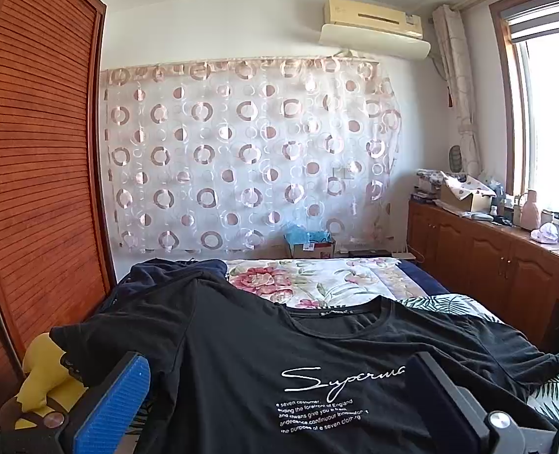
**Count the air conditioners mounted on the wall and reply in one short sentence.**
There is one air conditioner on the wall.

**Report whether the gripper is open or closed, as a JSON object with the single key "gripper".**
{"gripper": "open"}

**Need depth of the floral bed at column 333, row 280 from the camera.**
130.2 centimetres

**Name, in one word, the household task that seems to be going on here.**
Folding

